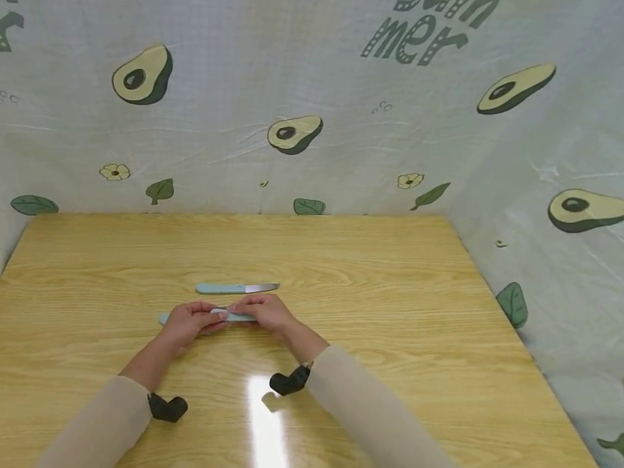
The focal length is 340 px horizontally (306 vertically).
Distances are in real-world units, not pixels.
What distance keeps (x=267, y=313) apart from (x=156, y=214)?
16.11 inches

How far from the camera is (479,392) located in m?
0.640

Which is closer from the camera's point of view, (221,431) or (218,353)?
(221,431)

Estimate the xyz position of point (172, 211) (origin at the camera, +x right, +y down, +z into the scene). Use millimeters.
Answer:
(-329, -59, 771)

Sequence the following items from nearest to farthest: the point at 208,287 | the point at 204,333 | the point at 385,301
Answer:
the point at 204,333 → the point at 208,287 → the point at 385,301

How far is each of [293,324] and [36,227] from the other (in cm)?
61.5

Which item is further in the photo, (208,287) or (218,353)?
(208,287)

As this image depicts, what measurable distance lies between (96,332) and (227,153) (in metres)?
0.438

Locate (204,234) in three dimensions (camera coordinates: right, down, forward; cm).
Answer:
(-24.2, 0.1, 74.9)

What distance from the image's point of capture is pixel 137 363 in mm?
436

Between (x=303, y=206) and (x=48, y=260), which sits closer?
(x=48, y=260)

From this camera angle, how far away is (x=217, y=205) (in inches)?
30.54

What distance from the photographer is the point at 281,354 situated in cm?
60.9

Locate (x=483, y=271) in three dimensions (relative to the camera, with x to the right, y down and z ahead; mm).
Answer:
(358, 89, 817)

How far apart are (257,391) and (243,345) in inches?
3.57

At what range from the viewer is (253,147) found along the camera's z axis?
64.4cm

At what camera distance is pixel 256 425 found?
1.701ft

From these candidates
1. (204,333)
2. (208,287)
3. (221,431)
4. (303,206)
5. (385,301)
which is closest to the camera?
(221,431)

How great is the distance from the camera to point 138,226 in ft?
2.379

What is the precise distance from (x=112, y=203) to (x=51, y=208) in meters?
0.142

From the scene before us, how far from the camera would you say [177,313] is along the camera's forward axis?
534 mm

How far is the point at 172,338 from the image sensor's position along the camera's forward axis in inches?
18.99

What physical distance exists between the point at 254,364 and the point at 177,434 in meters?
0.162
